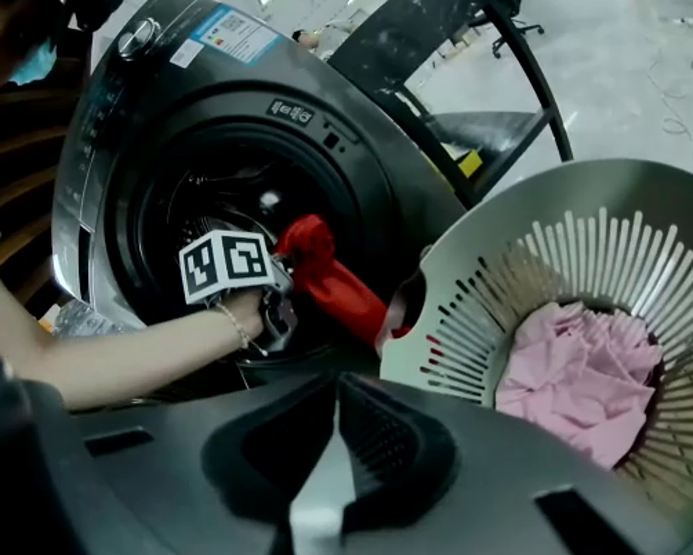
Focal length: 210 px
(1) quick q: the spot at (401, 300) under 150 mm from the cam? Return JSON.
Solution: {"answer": false}
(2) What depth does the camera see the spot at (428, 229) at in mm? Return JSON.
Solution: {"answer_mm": 362}
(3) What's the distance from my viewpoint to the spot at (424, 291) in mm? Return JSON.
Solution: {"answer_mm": 249}
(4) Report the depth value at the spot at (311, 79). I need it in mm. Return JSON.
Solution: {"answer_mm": 200}
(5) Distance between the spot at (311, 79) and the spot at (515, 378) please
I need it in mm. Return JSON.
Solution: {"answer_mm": 541}
